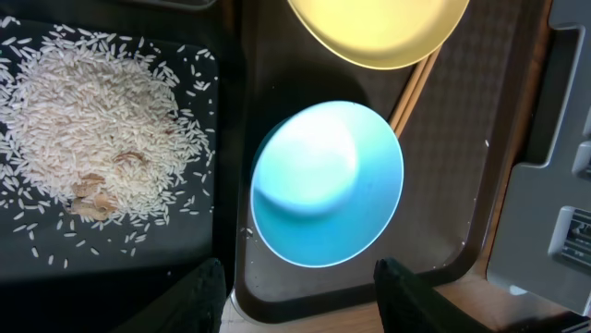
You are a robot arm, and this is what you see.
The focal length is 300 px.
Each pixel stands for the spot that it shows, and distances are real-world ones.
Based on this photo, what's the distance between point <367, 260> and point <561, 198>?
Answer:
That's roughly 226 millimeters.
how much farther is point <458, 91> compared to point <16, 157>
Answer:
Roughly 126 millimeters farther from the camera.
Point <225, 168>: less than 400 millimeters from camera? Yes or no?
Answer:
yes
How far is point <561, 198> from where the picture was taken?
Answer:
322 millimeters.
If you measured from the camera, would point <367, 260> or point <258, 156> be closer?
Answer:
That would be point <258, 156>.
